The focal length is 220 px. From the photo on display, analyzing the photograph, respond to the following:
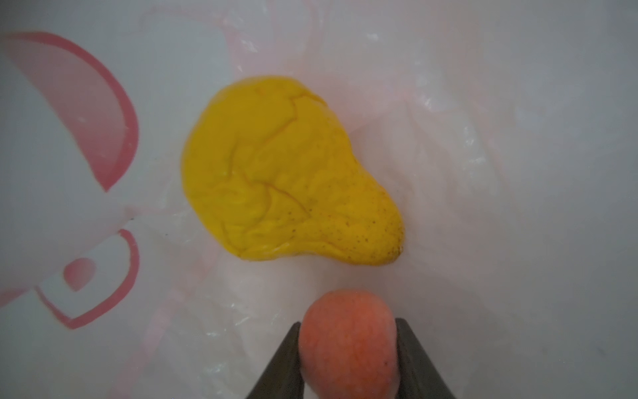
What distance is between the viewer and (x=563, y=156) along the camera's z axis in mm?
95

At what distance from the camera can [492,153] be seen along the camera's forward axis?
0.101 meters

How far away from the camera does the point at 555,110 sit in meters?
0.099

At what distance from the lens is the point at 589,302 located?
0.277ft

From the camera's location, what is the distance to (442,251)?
0.100 metres

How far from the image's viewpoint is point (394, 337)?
7.8 centimetres

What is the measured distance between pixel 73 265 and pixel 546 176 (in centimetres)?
27.5

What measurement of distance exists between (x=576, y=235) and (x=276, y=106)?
0.124 metres

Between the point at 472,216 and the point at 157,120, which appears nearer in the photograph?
the point at 472,216

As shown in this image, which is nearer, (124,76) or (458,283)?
(458,283)

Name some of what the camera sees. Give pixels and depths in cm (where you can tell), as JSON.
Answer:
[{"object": "yellow pear", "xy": [276, 173], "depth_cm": 7.1}, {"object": "small pink-red cherry", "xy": [346, 345]}]

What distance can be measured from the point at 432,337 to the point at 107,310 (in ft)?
0.616

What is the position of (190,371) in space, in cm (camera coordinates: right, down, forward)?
(-7.3, 8.6, 11.9)

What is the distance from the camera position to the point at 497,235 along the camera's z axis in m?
0.096

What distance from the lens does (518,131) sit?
0.101 meters

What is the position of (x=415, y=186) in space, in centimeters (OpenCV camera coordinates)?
(4.2, -0.6, 10.6)

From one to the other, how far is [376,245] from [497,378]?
0.068 meters

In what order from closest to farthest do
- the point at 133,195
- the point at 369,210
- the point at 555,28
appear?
the point at 369,210 → the point at 555,28 → the point at 133,195
